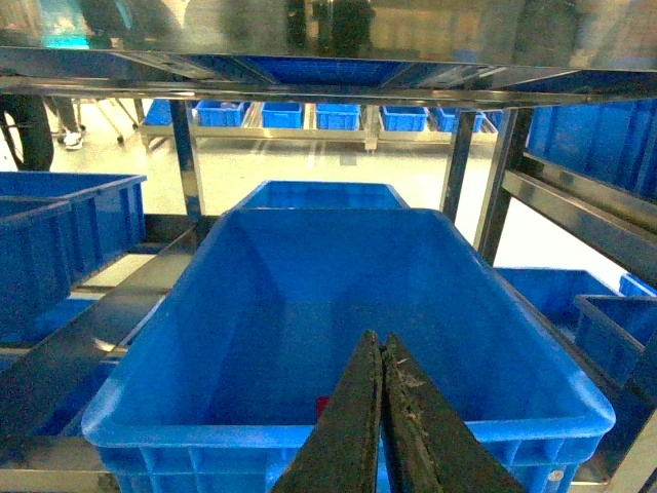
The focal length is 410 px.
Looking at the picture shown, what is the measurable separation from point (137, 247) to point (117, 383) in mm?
803

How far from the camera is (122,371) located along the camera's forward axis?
287mm

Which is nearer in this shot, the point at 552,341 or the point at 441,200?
the point at 552,341

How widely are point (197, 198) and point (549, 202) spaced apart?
806 millimetres

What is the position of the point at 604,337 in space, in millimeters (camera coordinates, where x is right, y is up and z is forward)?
(469, -141, 712)

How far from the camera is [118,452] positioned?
233mm

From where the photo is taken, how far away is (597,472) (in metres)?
0.391

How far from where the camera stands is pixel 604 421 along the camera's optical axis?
241mm

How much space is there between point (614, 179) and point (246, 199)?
660 millimetres

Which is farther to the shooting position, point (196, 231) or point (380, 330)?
point (196, 231)

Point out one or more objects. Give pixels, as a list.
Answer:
- block [320,404]

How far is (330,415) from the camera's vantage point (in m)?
0.073

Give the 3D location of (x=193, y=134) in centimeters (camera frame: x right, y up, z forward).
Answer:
(-33.8, 29.4, 99.1)

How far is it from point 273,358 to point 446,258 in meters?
0.270

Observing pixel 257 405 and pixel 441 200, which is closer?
pixel 257 405

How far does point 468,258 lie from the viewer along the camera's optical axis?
479 millimetres

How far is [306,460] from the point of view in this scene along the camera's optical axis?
0.065m

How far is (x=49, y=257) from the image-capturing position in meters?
0.681
